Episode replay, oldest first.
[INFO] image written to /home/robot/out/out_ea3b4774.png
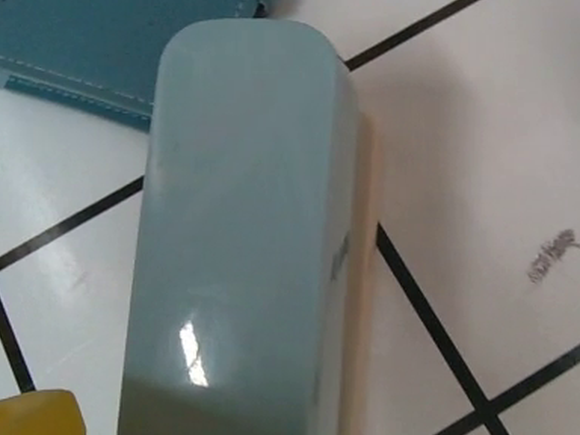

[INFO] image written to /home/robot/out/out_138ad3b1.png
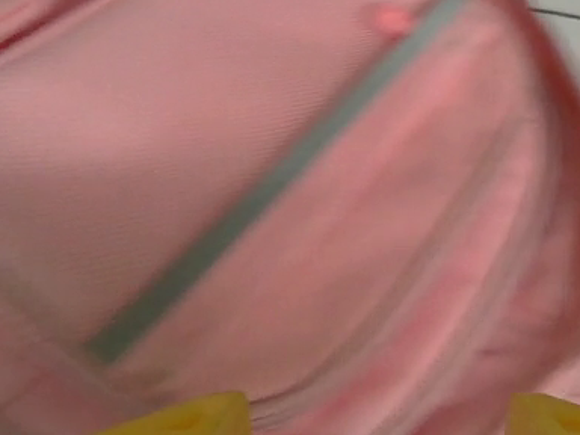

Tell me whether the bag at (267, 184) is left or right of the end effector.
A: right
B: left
B: left

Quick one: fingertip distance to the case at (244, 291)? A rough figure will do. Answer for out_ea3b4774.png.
3 cm.

